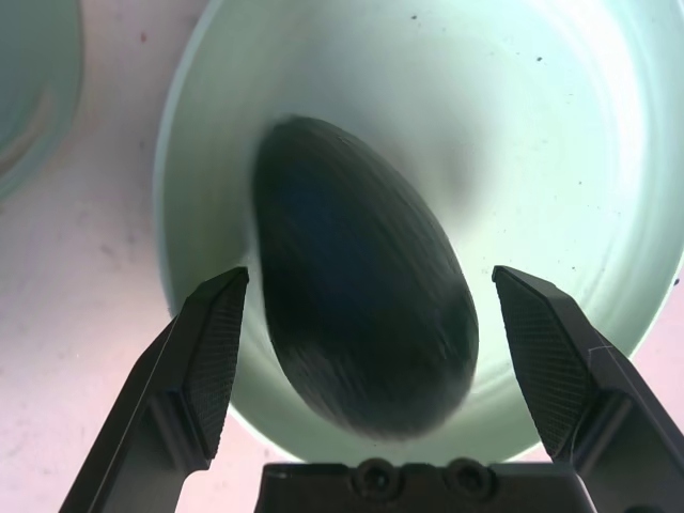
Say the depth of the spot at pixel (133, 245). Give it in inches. Depth: 4.8 in.
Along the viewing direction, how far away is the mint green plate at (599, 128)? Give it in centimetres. 14.6 cm, roughly.
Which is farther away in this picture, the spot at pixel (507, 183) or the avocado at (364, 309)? The spot at pixel (507, 183), it's more distant.
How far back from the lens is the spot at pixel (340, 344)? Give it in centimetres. Looks like 9.2 cm.
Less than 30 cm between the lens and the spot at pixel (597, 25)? Yes.
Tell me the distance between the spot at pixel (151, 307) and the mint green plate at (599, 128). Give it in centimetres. That's roughly 16.1 cm.
